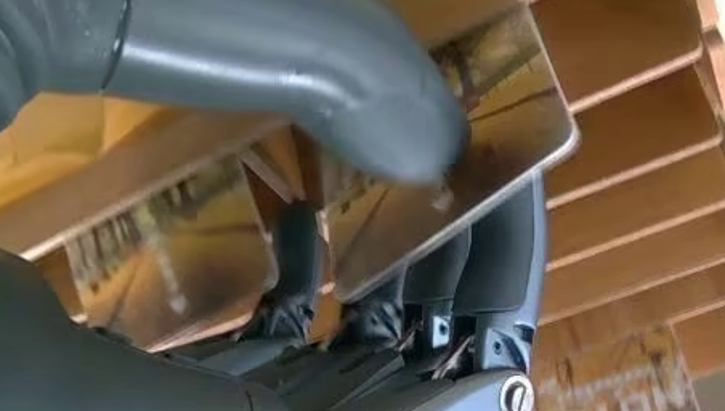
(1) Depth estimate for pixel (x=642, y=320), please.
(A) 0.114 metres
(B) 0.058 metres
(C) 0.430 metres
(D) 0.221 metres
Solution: (D) 0.221 metres
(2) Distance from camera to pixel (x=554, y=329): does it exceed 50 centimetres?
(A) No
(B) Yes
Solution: (A) No
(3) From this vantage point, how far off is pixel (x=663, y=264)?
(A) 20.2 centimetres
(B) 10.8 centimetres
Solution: (A) 20.2 centimetres
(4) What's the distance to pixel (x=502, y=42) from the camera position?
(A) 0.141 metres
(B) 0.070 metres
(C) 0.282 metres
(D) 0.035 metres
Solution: (A) 0.141 metres
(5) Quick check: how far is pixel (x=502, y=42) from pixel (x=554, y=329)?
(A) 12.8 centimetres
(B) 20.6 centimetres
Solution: (A) 12.8 centimetres
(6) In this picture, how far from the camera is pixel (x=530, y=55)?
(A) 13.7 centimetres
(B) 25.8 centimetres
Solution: (A) 13.7 centimetres
